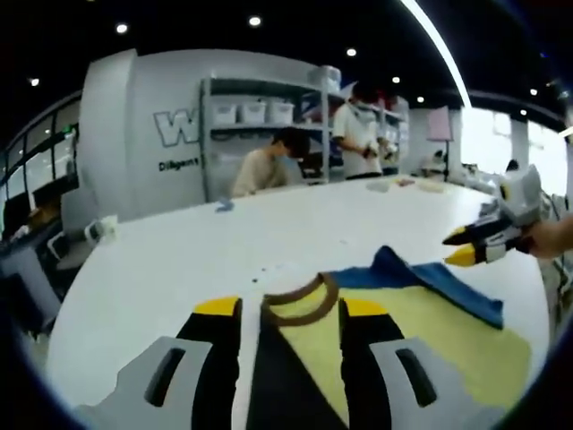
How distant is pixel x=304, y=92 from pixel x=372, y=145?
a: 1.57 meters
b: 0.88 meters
a
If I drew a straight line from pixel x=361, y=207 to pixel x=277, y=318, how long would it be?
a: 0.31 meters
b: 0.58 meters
b
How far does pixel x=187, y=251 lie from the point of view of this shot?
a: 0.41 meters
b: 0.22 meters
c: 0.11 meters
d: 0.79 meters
a
